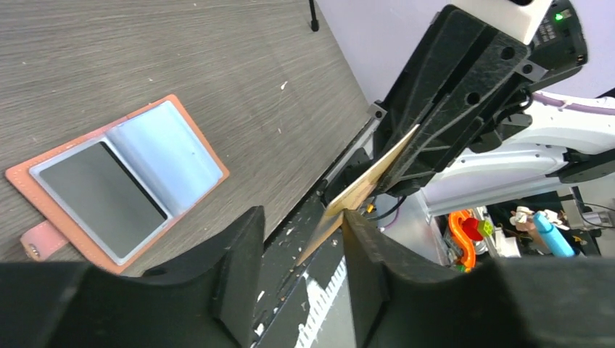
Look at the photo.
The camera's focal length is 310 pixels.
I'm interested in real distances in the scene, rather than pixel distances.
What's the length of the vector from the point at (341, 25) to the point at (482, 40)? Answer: It's about 599 millimetres.
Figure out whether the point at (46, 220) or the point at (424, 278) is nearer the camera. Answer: Pretty sure it's the point at (424, 278).
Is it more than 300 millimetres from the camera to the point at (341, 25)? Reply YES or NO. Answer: YES.
